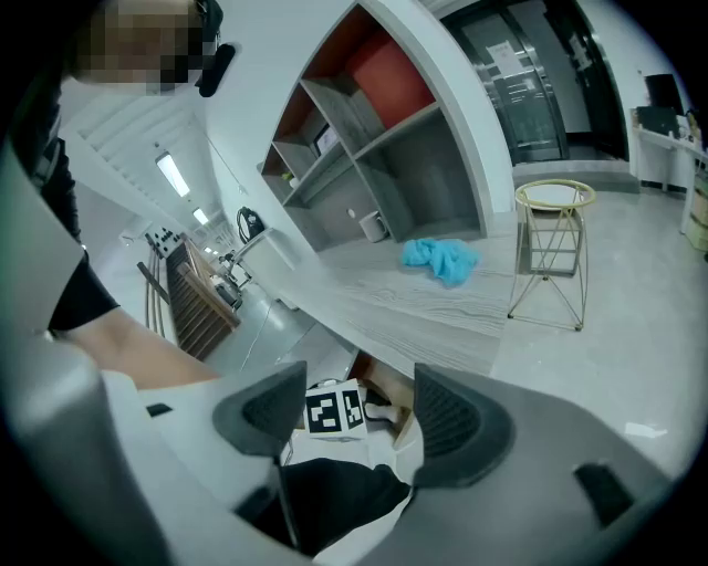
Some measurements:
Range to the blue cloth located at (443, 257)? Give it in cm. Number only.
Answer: 28.6
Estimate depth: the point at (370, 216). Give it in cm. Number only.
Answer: 58.8
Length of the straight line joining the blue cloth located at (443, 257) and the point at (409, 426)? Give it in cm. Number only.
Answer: 31.2
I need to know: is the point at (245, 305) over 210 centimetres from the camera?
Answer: yep
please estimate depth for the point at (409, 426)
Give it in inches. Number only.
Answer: 9.3
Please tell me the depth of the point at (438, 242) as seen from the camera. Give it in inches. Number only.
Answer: 12.3
